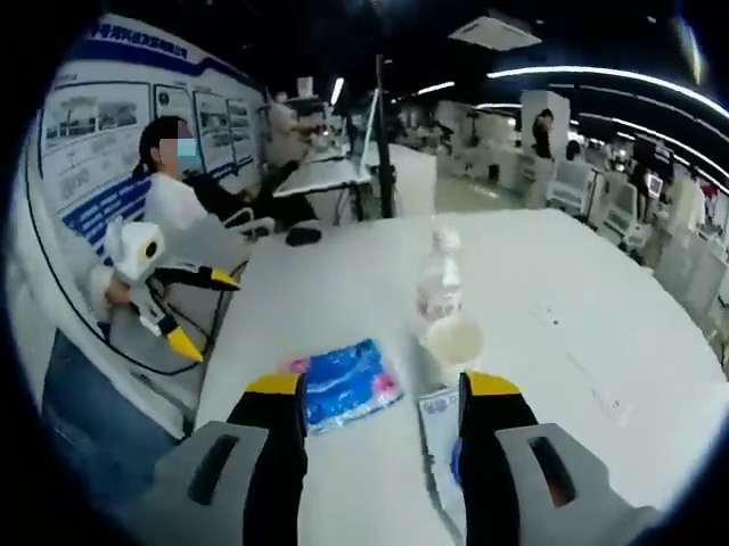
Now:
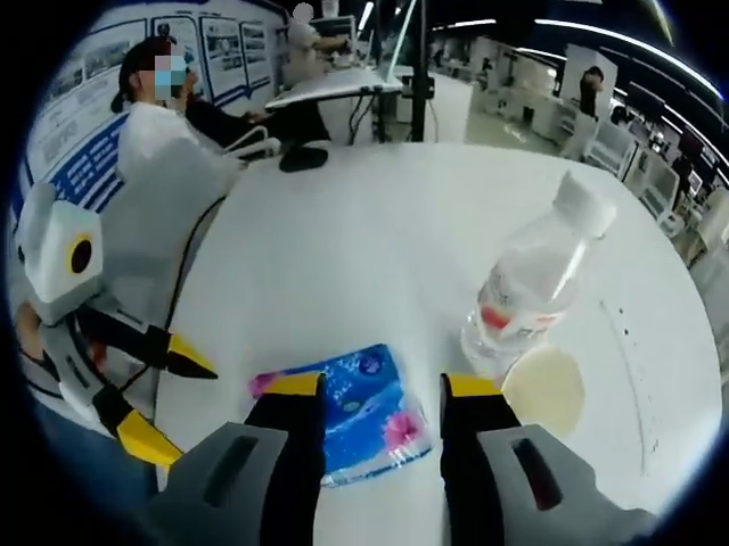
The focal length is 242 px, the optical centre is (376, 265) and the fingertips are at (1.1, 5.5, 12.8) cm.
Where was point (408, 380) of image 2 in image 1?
[385, 357]
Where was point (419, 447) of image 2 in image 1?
[397, 394]
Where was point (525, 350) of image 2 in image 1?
[437, 320]
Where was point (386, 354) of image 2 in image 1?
[371, 344]
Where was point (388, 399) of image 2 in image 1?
[374, 364]
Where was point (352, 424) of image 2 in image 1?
[348, 378]
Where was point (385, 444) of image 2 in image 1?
[373, 392]
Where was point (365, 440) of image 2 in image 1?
[360, 390]
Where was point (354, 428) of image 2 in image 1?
[350, 381]
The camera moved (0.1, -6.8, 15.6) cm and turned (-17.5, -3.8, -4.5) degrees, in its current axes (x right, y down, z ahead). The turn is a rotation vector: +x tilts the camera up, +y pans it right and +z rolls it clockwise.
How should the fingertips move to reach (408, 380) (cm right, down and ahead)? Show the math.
Same point in image 1: (385, 357)
Lens distortion: small
With the camera's turn undone = (385, 357) rotated by (17.5, 3.8, 4.5) degrees = (396, 280)
Shift in y = 280 - 380 = -100 px
Pixels from centre = 280 - 265 = 15 px
Depth = (focal length × move down - pixels from centre × move ahead) / shift = (242 × (-6.8) - 15 × 15.6) / (-100) = (-1645.6 - 234) / (-100) = -1879.6 / (-100) = 18.8 cm
Right of the camera ≈ 2.7 cm
Down from the camera ≈ 9.7 cm
Offset = (right, down, depth) - fingertips = (2.7, 9.7, 18.8) - (1.1, 5.5, 12.8) = (1.6, 4.2, 6.0) cm
If I closed now, would that point be between the fingertips? no
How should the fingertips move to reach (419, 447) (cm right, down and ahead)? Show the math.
Same point in image 1: (397, 394)
Lens distortion: too large to triangulate
Depth by eye ≈ 14.5 cm
Right of the camera ≈ 3.3 cm
Down from the camera ≈ 14.0 cm
Offset = (right, down, depth) - fingertips = (3.3, 14.0, 14.5) - (1.1, 5.5, 12.8) = (2.2, 8.5, 1.7) cm
If I closed now, would that point be between the fingertips? no
